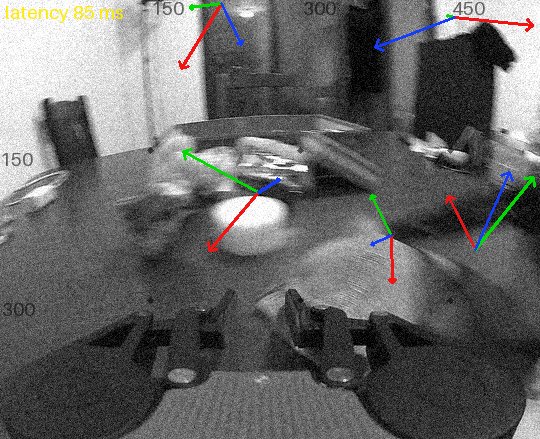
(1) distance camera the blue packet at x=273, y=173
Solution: 29.8 cm.
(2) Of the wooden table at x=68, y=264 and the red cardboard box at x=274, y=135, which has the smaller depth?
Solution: The wooden table.
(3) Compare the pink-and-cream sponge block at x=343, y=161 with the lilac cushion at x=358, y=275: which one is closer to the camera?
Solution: The lilac cushion.
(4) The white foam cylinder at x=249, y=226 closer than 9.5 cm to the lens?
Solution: No.
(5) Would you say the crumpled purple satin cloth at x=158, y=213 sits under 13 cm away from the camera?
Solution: No.
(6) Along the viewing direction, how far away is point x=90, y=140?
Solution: 94.3 cm.
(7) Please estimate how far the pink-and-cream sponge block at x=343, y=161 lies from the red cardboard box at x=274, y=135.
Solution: 10.5 cm.
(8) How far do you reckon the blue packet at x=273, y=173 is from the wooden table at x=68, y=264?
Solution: 23.9 cm.
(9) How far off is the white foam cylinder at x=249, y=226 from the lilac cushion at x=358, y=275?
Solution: 9.5 cm.
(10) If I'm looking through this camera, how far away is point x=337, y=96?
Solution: 215.3 cm.
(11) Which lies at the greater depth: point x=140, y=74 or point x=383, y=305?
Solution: Point x=140, y=74.
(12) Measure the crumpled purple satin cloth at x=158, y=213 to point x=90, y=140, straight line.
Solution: 106.2 cm.
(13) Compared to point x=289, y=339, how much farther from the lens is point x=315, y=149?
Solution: 17.7 cm.
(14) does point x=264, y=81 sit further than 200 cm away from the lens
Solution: No.
